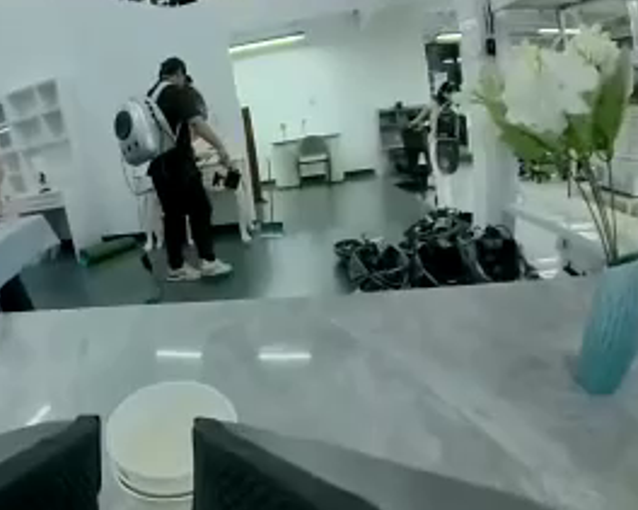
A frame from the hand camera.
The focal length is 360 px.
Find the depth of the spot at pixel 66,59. 2.6 metres
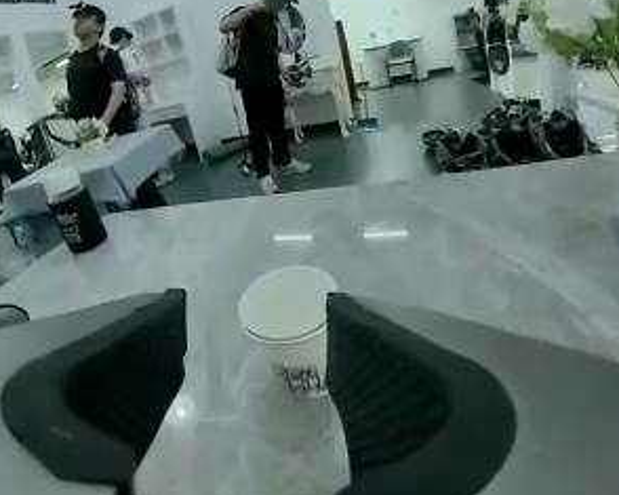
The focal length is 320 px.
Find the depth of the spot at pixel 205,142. 3.4 metres
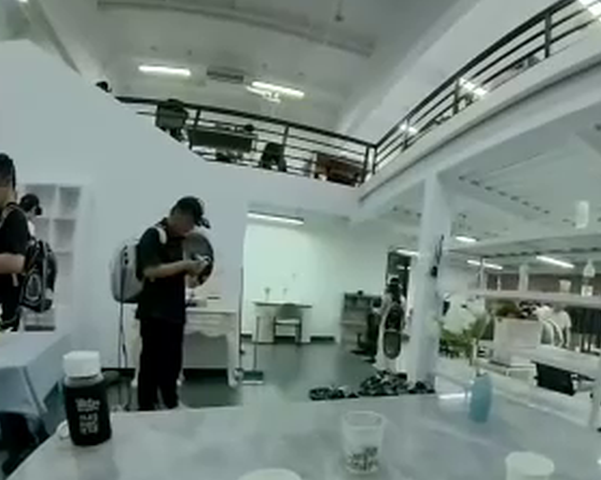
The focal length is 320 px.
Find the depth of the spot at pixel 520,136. 2.2 metres
